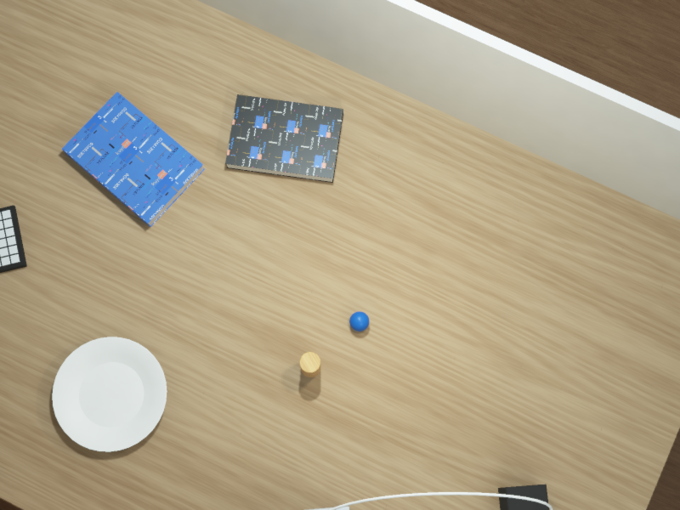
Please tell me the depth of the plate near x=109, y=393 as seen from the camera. 2.12 m
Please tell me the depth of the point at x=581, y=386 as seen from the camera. 2.13 m
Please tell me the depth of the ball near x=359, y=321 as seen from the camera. 2.12 m
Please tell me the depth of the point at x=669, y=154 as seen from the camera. 1.95 m
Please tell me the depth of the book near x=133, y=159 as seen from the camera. 2.20 m
